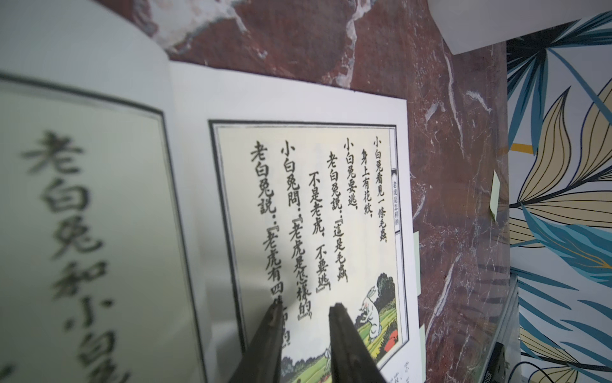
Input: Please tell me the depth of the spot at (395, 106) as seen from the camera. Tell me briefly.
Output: The distance between the lens and the spot at (395, 106) is 161 mm.
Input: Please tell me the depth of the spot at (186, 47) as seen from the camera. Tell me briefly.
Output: The distance between the lens and the spot at (186, 47) is 76 mm.
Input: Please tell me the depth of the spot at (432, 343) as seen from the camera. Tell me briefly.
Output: The distance between the lens and the spot at (432, 343) is 216 mm.
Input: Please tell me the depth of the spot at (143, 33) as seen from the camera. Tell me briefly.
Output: The distance between the lens and the spot at (143, 33) is 68 mm.
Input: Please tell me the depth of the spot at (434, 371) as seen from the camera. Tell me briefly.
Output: The distance between the lens and the spot at (434, 371) is 221 mm.
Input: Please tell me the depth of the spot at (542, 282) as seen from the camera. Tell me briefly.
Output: The distance between the lens and the spot at (542, 282) is 491 mm.
